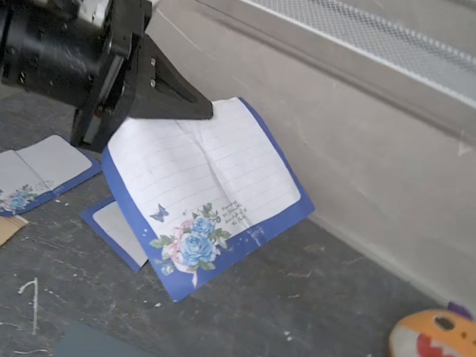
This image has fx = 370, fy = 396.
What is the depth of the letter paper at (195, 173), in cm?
25.4
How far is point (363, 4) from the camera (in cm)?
49.0
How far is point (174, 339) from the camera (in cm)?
44.3
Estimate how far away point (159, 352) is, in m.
0.430
